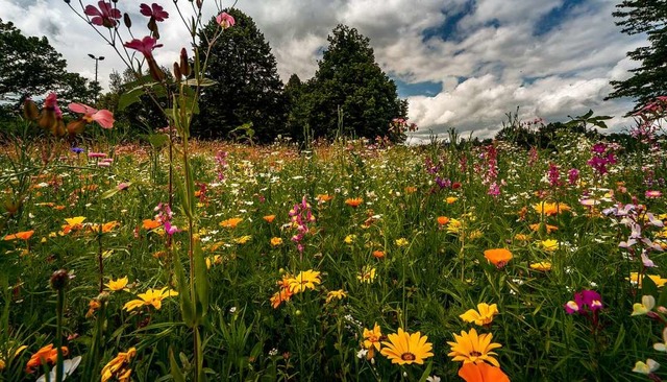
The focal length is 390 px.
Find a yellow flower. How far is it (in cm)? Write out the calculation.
Location: (406, 348)
Edge pixels: (383, 348), (431, 349)
Apparent span = √((431 - 383)² + (349 - 348)²) = 48 px
Physical span ≈ 5.9 cm
Depth = focal length · physical span / apparent span = 390 · 5.9 / 48 = 47.9 cm
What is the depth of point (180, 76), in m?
0.425
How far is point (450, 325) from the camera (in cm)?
56.8
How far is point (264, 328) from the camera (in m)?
0.646
